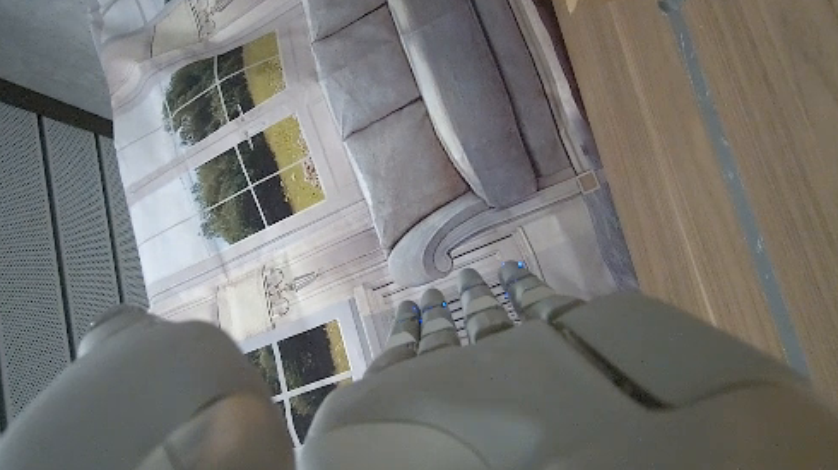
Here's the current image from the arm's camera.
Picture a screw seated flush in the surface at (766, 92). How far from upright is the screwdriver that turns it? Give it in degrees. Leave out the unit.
0

